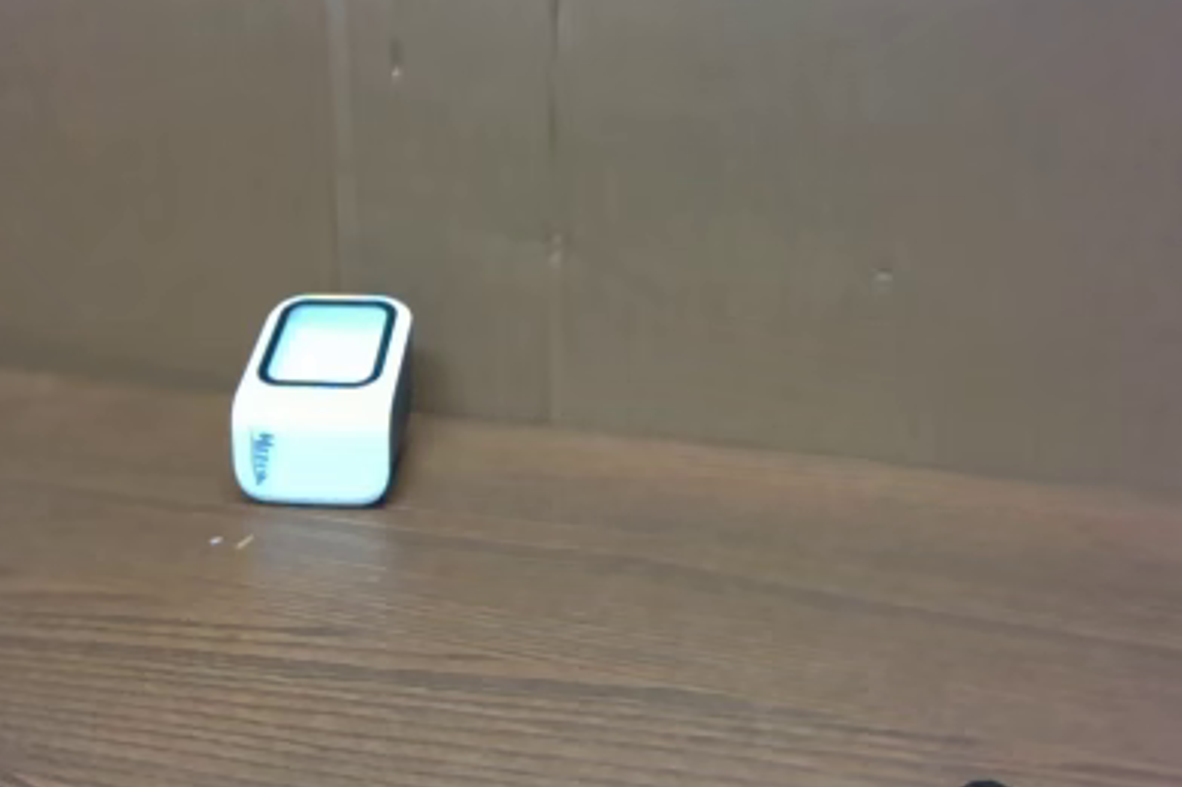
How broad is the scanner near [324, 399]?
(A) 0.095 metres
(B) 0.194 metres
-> (A) 0.095 metres
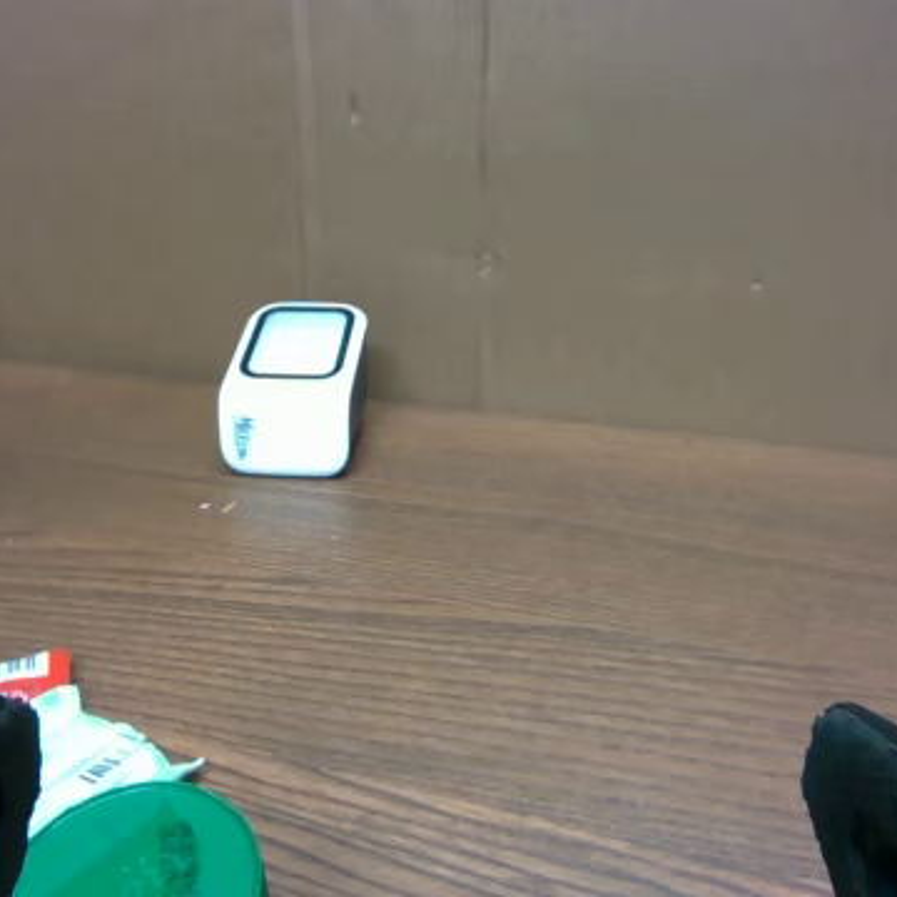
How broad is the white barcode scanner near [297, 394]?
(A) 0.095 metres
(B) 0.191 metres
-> (A) 0.095 metres
